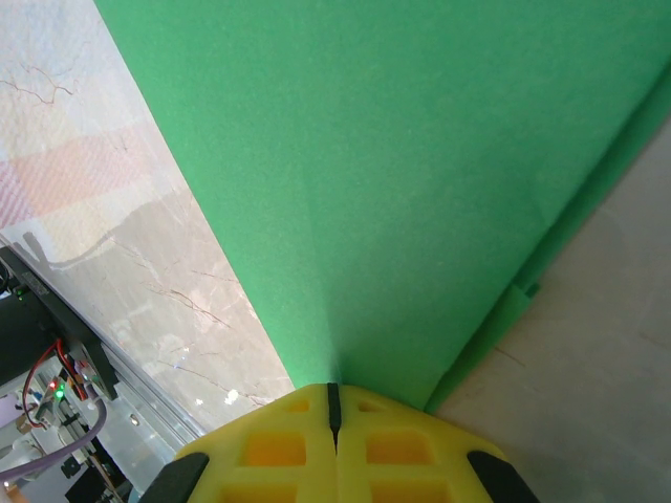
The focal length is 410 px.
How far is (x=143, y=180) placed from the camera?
0.113m

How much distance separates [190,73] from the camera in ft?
0.247

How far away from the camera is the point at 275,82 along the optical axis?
6.3 cm

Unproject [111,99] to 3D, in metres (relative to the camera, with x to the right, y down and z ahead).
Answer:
(-0.055, -0.039, 0.103)

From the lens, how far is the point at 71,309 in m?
0.300

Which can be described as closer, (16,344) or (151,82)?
(151,82)

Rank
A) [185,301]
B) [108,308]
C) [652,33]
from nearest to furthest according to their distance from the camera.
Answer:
[652,33] < [185,301] < [108,308]

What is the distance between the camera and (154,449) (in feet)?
1.116

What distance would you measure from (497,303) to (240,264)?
60 millimetres

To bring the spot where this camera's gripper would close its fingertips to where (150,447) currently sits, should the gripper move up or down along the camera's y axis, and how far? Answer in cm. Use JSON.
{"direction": "down", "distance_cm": 13.5}

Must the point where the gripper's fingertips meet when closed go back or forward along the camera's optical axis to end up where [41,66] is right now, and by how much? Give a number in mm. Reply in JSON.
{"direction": "forward", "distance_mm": 31}

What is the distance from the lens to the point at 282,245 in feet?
0.266

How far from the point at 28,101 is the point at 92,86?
62mm

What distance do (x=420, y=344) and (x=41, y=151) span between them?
0.569 ft

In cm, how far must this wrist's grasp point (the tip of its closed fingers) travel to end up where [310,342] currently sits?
1.7

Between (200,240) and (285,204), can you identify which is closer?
(285,204)

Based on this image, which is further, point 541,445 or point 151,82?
point 151,82

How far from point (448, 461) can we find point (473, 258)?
0.102 feet

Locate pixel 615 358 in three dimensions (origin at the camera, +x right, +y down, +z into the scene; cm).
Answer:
(3.4, 1.2, 4.8)

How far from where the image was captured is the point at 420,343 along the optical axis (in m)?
0.068

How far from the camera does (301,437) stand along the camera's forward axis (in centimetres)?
7.0

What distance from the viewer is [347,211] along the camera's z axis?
0.212ft

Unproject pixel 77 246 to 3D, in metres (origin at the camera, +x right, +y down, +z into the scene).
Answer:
(-0.123, -0.003, 0.199)

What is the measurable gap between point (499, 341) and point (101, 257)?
17.3 centimetres

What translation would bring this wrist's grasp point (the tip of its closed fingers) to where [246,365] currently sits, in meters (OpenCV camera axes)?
(-0.027, -0.001, 0.032)

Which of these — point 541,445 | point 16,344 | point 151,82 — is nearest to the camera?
point 541,445

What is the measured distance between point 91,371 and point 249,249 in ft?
0.925
